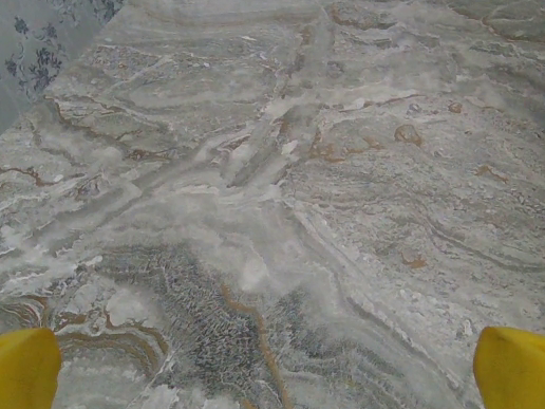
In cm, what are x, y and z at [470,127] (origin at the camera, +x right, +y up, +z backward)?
(10.1, 4.0, -21.4)

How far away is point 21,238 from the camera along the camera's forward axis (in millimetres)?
195

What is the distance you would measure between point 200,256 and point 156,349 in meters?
0.04

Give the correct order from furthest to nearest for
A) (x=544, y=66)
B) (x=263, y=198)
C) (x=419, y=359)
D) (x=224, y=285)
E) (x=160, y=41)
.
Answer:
(x=160, y=41), (x=544, y=66), (x=263, y=198), (x=224, y=285), (x=419, y=359)

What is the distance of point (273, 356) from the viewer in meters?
0.15

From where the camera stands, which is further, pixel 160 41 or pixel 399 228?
pixel 160 41

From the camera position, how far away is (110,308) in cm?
16.9

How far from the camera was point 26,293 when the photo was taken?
0.18 metres

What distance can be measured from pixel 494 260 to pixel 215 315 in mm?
113

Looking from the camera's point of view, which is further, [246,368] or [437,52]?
[437,52]

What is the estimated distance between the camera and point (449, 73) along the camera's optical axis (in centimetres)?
24.3

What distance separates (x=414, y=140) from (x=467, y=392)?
12.0 centimetres

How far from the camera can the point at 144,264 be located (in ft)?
0.59

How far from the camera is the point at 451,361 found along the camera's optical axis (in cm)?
14.5

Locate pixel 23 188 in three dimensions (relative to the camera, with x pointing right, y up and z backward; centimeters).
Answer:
(-13.3, 0.8, -21.6)

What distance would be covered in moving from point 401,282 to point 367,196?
0.04 metres

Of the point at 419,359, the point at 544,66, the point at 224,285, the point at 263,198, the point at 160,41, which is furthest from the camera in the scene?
the point at 160,41

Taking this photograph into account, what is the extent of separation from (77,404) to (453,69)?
25.3 centimetres

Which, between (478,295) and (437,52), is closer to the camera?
(478,295)

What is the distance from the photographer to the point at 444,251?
0.17m

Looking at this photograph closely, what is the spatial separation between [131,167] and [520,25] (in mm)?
257

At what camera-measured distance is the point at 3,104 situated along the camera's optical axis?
1.014 ft

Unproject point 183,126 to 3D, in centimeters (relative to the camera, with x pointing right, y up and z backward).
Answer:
(-5.1, 4.5, -23.5)
